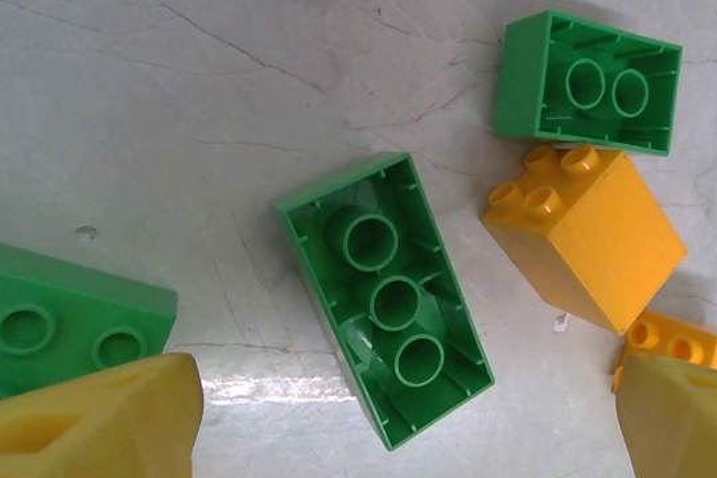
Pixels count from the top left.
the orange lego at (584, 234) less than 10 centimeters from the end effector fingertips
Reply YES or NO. YES
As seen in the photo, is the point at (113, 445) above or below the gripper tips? below
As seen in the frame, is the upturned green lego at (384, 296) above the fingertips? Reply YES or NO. YES
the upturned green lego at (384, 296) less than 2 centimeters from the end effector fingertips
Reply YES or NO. NO
